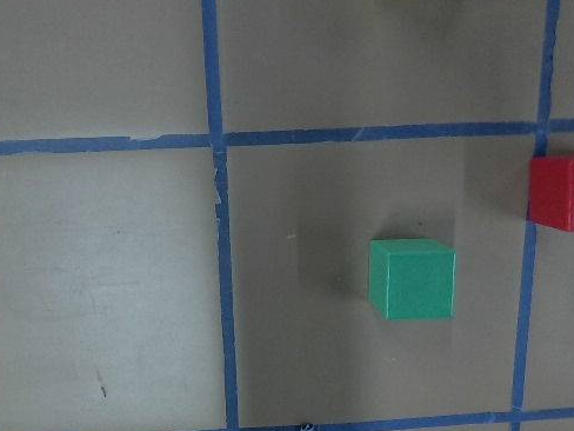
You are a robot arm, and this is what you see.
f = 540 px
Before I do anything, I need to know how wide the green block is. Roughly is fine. approx. 62mm
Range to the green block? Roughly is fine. approx. 386mm
